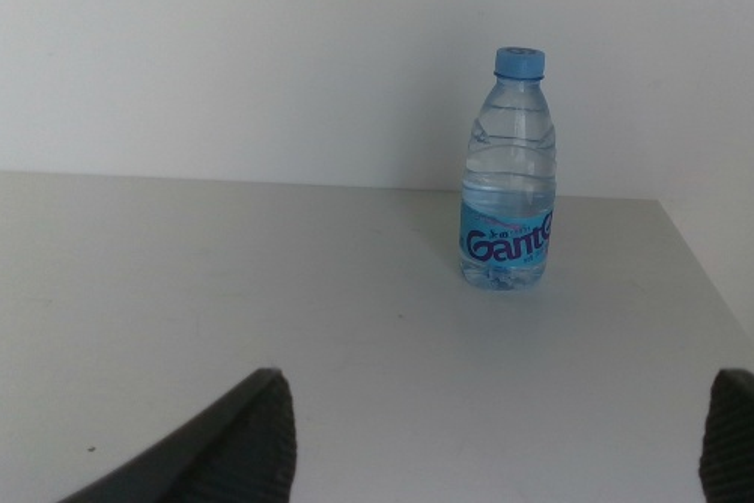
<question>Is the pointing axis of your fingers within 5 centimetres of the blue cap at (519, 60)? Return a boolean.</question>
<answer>true</answer>
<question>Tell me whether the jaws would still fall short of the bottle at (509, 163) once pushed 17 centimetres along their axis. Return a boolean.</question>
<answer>true</answer>
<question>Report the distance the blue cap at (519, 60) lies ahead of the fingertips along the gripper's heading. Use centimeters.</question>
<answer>Looks like 37.0 centimetres.</answer>
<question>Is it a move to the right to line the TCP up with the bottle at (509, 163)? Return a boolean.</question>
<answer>true</answer>
